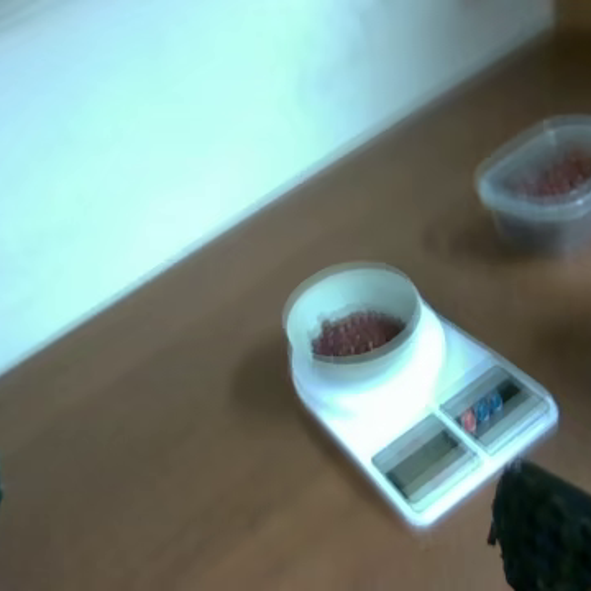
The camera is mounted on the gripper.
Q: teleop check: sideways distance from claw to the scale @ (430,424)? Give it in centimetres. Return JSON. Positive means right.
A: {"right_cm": 14.4}
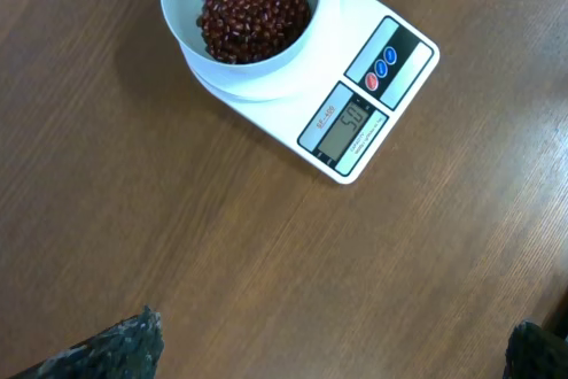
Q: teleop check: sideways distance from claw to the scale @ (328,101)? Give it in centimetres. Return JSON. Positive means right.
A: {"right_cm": -1.0}
